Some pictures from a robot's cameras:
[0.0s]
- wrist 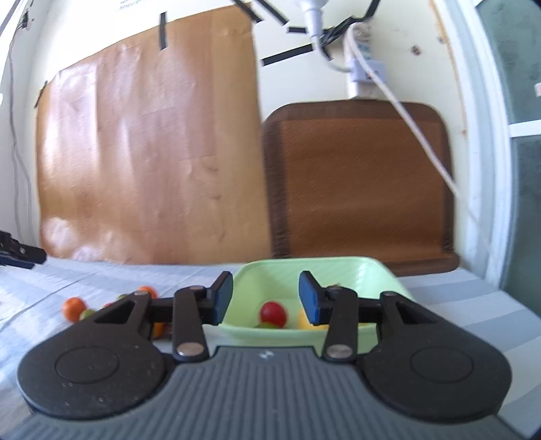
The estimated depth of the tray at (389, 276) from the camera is 23.8 cm.
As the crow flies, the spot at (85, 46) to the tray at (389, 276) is 90.9 cm.
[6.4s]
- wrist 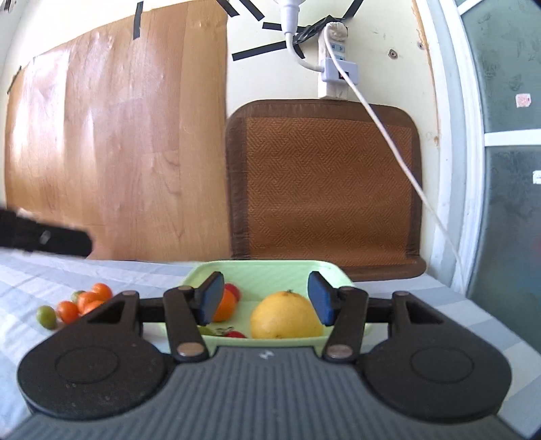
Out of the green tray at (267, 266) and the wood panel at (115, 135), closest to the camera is the green tray.
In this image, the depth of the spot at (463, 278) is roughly 34.9 cm.
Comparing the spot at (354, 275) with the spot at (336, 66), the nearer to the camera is the spot at (336, 66).
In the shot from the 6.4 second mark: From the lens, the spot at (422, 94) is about 41.6 cm away.
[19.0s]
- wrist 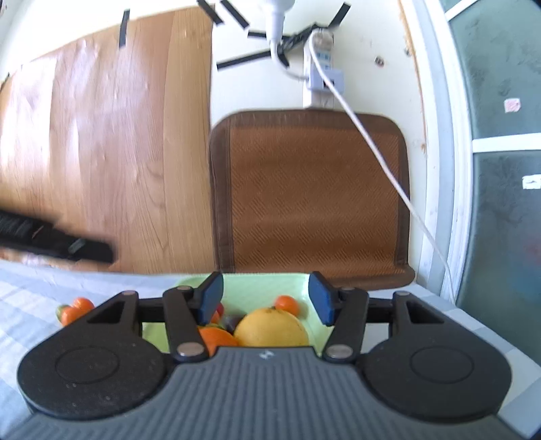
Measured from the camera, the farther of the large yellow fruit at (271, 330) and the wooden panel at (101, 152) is the wooden panel.
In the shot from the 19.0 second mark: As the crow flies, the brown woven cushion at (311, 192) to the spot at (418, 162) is 25.2 cm.
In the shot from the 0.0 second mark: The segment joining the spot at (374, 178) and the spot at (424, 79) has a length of 25.9 cm.
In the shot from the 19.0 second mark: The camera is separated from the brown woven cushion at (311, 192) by 43.6 cm.
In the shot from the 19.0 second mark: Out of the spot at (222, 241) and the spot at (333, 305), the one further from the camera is the spot at (222, 241).
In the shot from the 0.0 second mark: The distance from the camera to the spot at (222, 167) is 47.8 cm.
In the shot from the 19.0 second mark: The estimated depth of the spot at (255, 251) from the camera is 44.9 cm.
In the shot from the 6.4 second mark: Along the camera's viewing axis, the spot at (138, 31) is 39.8 cm out.
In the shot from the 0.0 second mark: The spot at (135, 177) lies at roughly 51.3 cm from the camera.
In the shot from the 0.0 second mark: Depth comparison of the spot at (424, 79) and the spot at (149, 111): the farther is the spot at (149, 111).
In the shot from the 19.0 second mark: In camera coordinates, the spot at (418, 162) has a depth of 45.0 cm.
